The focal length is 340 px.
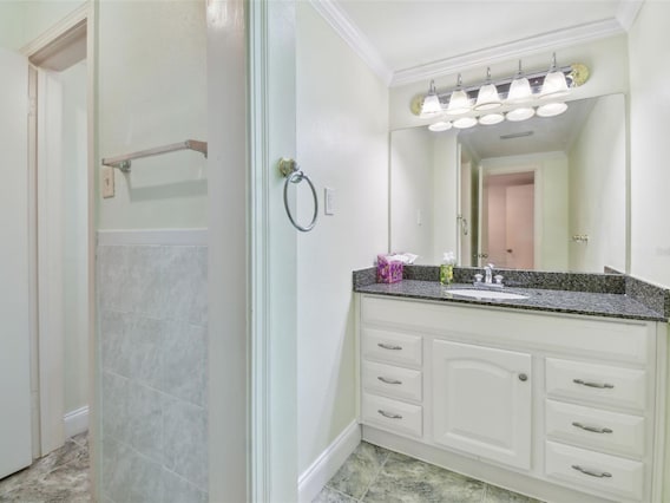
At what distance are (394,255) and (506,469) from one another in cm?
118

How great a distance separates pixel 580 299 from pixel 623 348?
34cm

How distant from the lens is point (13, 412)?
4.85 ft

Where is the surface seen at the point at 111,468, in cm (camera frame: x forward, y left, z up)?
(114, 77, -74)

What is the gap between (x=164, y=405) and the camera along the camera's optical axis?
38.8 inches

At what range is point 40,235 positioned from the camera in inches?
63.2

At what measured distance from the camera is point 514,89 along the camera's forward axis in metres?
1.93

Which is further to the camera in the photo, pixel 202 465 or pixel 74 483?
pixel 74 483

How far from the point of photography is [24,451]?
5.00 feet

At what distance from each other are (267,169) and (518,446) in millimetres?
1584

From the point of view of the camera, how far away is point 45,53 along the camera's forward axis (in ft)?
4.83

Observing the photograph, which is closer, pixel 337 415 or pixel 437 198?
pixel 337 415

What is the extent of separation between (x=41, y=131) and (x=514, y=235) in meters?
2.58

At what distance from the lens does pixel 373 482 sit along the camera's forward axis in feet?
5.20

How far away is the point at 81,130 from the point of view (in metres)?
1.95

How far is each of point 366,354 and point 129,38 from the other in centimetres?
168

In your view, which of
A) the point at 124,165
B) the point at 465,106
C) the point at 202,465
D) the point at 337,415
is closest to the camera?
the point at 202,465

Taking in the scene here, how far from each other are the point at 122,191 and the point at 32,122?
969mm

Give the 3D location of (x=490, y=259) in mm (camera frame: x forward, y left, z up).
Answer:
(2101, -932, -46)

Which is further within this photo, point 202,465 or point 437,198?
point 437,198

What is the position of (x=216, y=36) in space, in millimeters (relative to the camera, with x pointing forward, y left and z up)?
(716, 254, 459)

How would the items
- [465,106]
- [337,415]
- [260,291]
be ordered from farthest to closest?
[465,106]
[337,415]
[260,291]

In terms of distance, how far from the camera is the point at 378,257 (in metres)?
2.10
